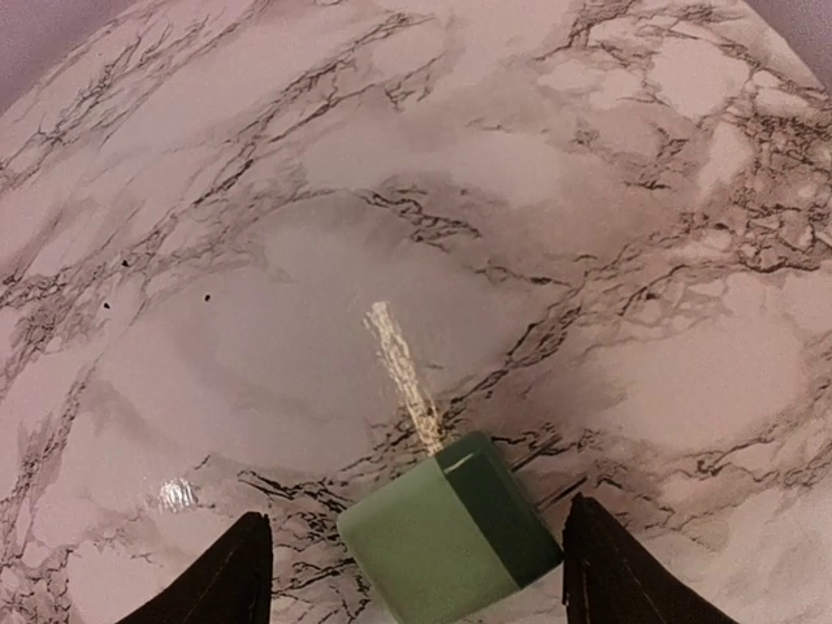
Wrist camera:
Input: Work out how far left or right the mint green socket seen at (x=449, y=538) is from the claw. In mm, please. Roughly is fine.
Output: Right 9 millimeters
